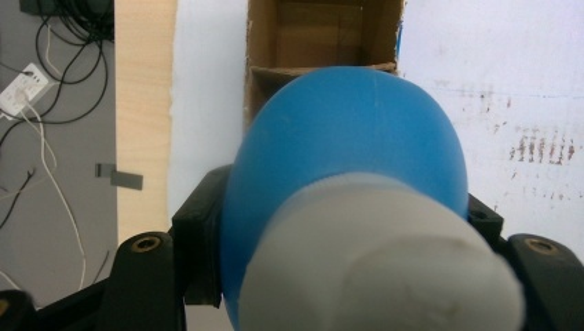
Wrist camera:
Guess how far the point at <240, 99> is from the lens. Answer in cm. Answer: It's 37.0 centimetres away.
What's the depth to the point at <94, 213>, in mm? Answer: Looks like 1132 millimetres.
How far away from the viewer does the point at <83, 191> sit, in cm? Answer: Roughly 112.3 centimetres.
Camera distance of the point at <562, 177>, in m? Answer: It's roughly 0.356 metres from the lens.
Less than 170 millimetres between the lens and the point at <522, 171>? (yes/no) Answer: No.
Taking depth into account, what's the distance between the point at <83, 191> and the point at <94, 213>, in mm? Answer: Roughly 93 millimetres.
